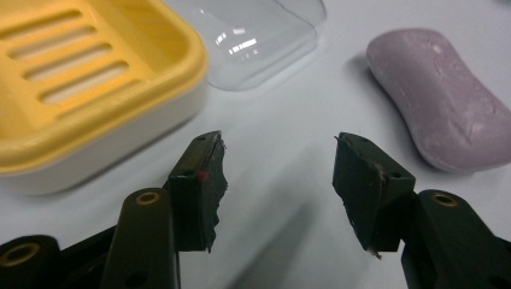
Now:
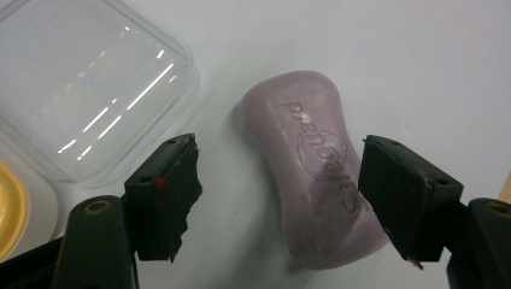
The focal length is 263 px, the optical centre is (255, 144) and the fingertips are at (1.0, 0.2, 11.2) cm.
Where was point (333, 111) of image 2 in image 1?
[456, 51]
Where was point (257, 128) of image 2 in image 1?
[392, 55]
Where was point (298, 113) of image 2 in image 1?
[429, 46]
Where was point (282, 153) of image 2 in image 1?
[420, 71]
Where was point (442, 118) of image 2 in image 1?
out of view
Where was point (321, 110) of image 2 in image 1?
[447, 47]
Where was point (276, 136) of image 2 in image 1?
[413, 60]
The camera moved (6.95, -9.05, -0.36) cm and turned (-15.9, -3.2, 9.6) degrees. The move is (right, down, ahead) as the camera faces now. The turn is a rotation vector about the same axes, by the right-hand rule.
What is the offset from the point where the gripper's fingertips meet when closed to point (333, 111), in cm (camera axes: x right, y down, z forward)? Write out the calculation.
Same point in image 1: (456, 51)
Lens distortion: small
Without the rotation = (456, 51) rotated by (15.9, 3.2, -9.6) degrees = (491, -95)
Shift in y = -95 - 111 = -206 px
Pixels from centre = -95 - 144 = -239 px
Depth = (focal length * move down - pixels from centre * move ahead) / shift = (263 * (-9.05) - (-239) * (-0.36)) / (-206) = (-2380.15 - 86.04) / (-206) = -2466.19 / (-206) = 12.0 cm
Right of the camera = (x - centre x) * depth / focal length = (333 - 255) * 12.0 / 263 = 3.6 cm
Down from the camera = (y - centre y) * depth / focal length = (111 - 144) * 12.0 / 263 = -1.5 cm
From the fingertips = (right, down, depth) - fingertips = (3.6, -1.5, 12.0) - (1.0, 0.2, 11.2) = (2.6, -1.7, 0.8) cm
Between the fingers? maybe
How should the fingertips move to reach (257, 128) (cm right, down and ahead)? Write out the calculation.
Same point in image 1: (392, 55)
Lens distortion: small
Without the rotation = (392, 55) rotated by (15.9, 3.2, -9.6) degrees = (409, -72)
Shift in y = -72 - 128 = -200 px
Pixels from centre = -72 - 144 = -216 px
Depth = (focal length * move down - pixels from centre * move ahead) / shift = (263 * (-9.05) - (-216) * (-0.36)) / (-200) = (-2380.15 - 77.76) / (-200) = -2457.91 / (-200) = 12.3 cm
Right of the camera = (x - centre x) * depth / focal length = (257 - 255) * 12.3 / 263 = 0.1 cm
Down from the camera = (y - centre y) * depth / focal length = (128 - 144) * 12.3 / 263 = -0.7 cm
From the fingertips = (right, down, depth) - fingertips = (0.1, -0.7, 12.3) - (1.0, 0.2, 11.2) = (-0.9, -0.9, 1.1) cm
Between the fingers? maybe
